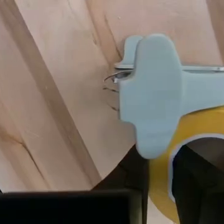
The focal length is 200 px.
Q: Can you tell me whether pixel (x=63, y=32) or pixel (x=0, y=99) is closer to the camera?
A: Pixel (x=63, y=32).
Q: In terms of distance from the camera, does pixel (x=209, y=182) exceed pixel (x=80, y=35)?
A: Nope.
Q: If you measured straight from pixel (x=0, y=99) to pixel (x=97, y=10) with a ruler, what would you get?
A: 9.0 centimeters.
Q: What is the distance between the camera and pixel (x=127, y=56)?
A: 9.9 centimeters.
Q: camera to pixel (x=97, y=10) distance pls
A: 10.0 centimeters.
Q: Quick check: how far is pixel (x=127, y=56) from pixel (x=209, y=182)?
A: 6.8 centimeters.
